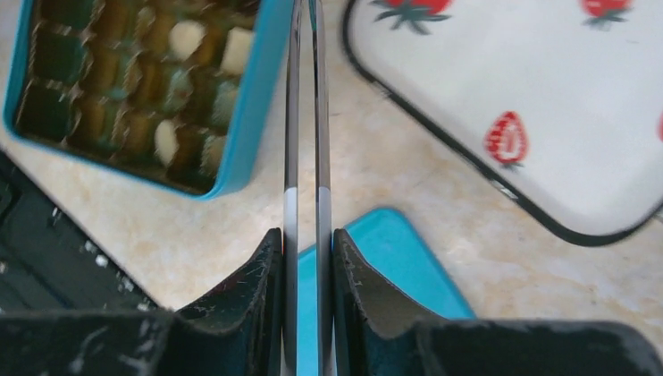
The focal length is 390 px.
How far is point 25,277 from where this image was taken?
352 millimetres

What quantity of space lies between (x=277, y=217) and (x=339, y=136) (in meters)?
0.09

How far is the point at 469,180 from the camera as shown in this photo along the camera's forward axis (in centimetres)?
30.1

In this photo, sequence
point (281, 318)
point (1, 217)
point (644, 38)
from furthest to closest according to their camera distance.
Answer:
point (1, 217) → point (644, 38) → point (281, 318)

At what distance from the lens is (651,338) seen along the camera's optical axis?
296 mm

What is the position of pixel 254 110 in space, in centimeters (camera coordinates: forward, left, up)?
(28.2, 5.7, 5.7)

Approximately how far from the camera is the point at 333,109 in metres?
0.31

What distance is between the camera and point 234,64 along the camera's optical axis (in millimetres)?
294

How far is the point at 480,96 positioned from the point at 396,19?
86 mm

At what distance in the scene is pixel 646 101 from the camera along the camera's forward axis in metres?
0.28

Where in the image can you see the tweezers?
(322,127)

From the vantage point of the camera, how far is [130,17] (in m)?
0.29

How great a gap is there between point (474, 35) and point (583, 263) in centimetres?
19.2

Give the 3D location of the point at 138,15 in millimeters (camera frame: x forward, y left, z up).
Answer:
(291, 149, 133)

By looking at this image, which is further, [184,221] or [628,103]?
[184,221]

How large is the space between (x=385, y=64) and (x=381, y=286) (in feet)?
0.79

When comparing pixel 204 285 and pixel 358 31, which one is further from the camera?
pixel 204 285

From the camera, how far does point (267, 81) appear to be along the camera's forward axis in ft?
0.96
